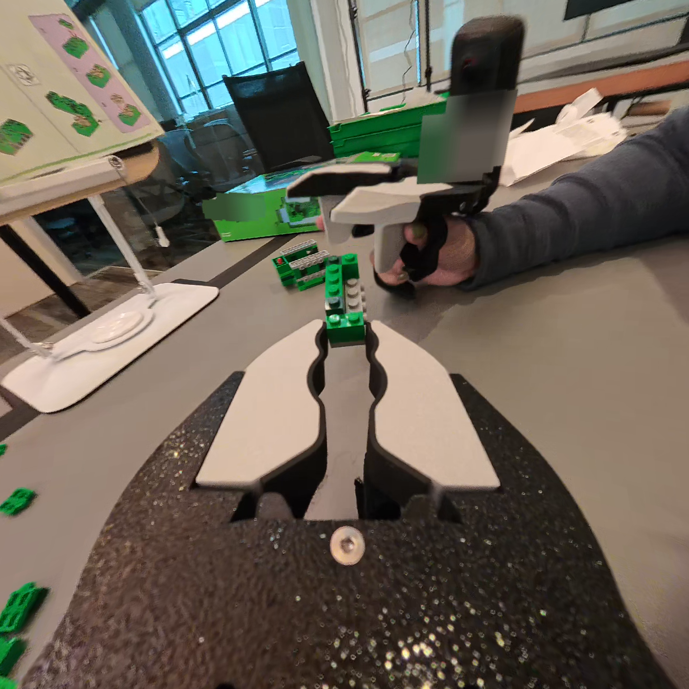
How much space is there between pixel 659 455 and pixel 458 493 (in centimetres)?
15.8

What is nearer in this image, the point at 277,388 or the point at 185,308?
the point at 277,388

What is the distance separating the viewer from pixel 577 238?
0.903 feet

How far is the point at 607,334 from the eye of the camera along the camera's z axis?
208 mm

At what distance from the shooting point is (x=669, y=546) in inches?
4.68

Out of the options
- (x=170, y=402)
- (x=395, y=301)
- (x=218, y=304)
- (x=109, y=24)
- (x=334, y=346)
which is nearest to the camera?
(x=334, y=346)

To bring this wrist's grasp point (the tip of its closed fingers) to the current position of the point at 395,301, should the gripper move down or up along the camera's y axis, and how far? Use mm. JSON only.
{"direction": "up", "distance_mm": 35}

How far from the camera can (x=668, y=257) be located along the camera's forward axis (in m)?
0.259

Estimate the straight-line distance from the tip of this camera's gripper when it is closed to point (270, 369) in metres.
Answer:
0.057

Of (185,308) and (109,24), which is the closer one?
(185,308)

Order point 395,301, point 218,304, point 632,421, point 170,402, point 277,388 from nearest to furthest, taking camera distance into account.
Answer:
point 277,388, point 632,421, point 170,402, point 395,301, point 218,304

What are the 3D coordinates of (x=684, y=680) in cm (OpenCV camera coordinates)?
(11.1, 11.0, 9.4)

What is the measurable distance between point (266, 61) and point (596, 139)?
523.8 cm

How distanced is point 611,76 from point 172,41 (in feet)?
20.836

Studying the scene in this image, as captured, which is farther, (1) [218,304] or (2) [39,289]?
(2) [39,289]

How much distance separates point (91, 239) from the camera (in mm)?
3209

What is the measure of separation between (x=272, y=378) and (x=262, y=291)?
1.024 ft

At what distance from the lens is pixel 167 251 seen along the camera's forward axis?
114.54 inches

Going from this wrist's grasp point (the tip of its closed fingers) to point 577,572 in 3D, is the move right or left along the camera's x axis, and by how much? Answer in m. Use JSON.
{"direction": "right", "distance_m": 0.040}

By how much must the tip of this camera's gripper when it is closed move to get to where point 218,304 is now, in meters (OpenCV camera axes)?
(-0.165, -0.044, 0.234)

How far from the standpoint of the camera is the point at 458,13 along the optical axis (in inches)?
115.11

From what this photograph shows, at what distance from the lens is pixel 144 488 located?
62 mm

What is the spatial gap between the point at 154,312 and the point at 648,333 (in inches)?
19.98

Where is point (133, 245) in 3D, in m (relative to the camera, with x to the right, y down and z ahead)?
(-2.344, -1.103, 3.214)

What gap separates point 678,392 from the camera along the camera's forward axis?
0.166m

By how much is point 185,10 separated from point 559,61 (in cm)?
486.2

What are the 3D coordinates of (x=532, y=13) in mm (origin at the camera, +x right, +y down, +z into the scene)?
(1758, -3095, 2705)
